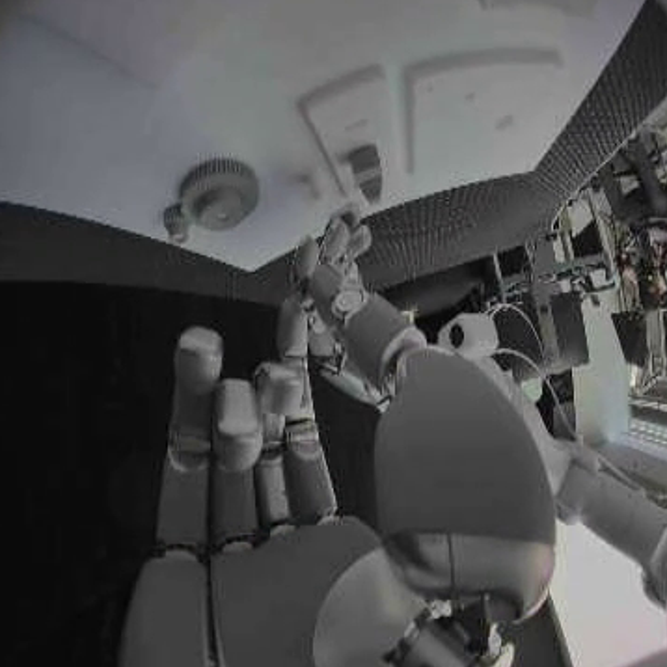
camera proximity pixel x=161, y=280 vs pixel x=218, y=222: pixel x=218, y=222
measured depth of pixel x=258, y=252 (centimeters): 30.5
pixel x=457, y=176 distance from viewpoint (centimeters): 24.0
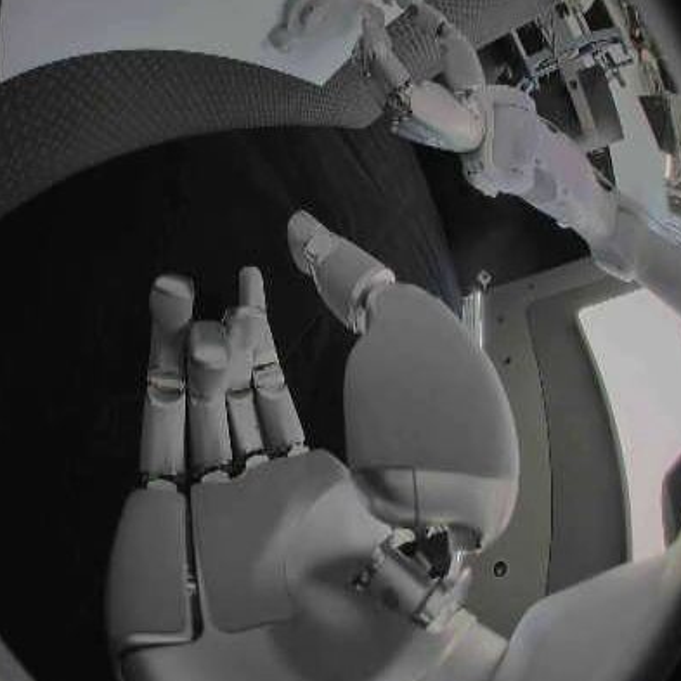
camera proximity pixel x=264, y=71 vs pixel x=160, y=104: pixel x=160, y=104
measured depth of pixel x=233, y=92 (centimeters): 19.0
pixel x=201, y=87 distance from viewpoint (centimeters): 15.1
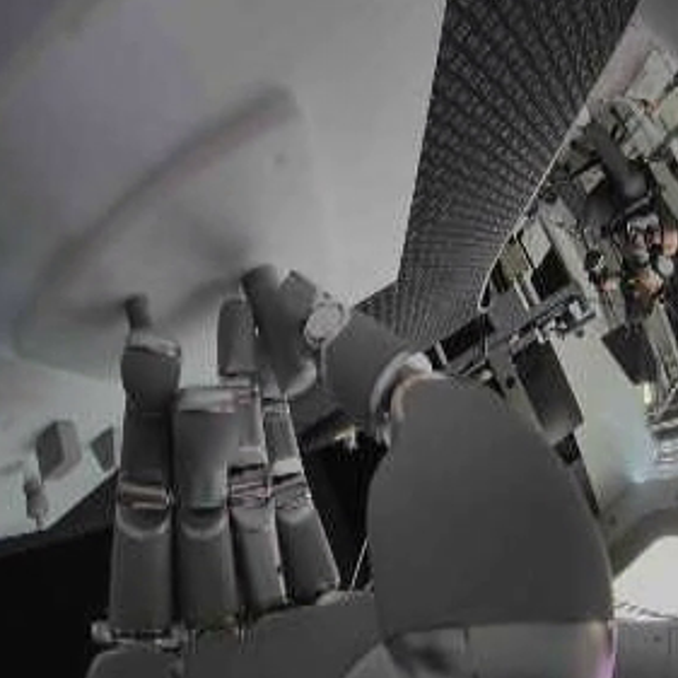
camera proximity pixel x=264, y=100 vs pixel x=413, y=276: pixel x=264, y=100
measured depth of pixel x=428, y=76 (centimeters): 10.1
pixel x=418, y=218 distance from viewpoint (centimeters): 19.5
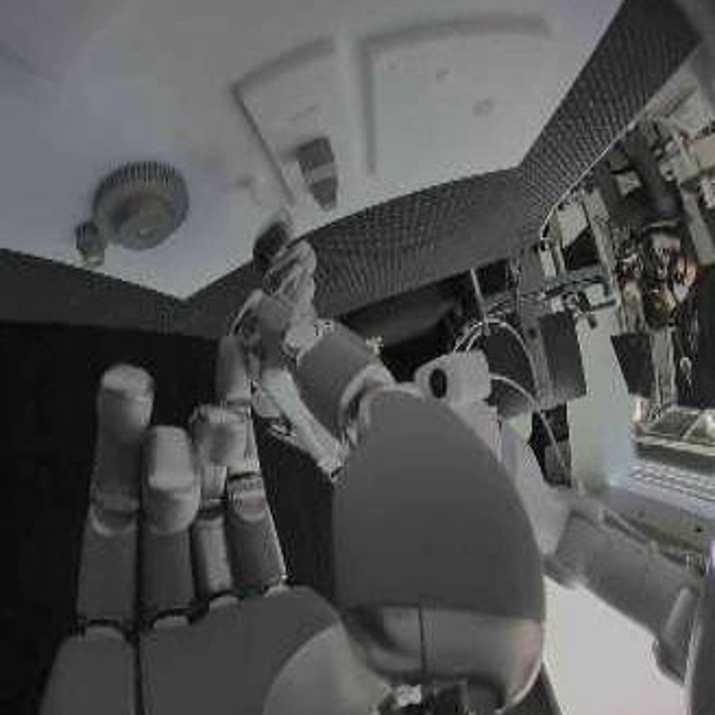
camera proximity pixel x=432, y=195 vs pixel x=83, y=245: pixel x=83, y=245
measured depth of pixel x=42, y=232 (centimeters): 10.9
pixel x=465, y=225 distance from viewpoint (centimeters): 41.7
